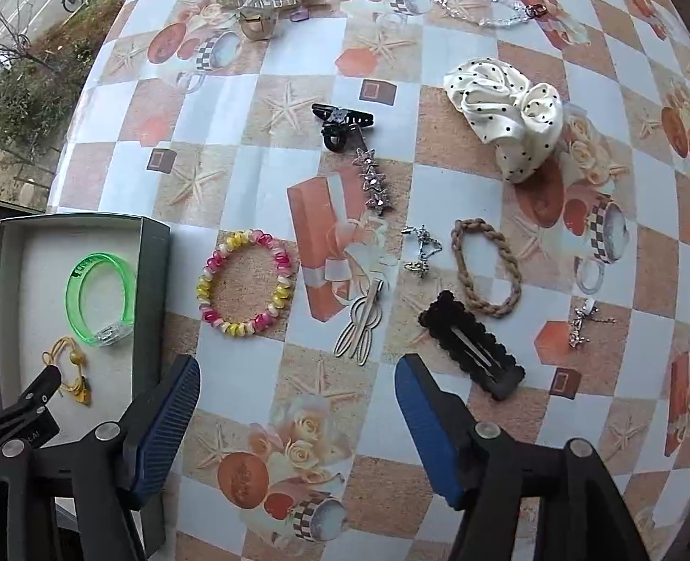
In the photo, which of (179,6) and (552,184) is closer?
(552,184)

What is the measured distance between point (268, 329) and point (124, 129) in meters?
0.224

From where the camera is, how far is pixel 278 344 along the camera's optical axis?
9.08 inches

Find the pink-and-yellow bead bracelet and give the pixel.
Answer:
(244, 282)

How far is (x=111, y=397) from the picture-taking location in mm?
234

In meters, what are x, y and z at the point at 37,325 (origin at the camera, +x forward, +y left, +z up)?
(0.246, 0.301, -0.048)

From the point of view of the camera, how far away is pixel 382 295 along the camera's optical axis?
0.226 m

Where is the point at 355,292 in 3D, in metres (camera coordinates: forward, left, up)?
(0.228, -0.007, -0.008)

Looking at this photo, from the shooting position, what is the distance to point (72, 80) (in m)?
1.425

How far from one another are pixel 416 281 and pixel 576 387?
14.8 centimetres

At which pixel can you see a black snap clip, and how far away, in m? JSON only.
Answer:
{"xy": [471, 342], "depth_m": 0.214}

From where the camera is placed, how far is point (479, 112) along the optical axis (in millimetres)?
179

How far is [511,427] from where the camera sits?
0.212 metres

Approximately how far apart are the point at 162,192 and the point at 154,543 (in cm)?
31.0

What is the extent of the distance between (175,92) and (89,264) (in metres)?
0.167

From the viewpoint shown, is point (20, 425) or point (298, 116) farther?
point (298, 116)

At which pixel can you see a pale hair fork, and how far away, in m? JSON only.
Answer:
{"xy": [360, 325], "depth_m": 0.224}

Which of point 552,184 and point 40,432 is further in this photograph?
point 552,184

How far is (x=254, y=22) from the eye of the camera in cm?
23.1

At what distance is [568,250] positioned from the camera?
21.3 centimetres
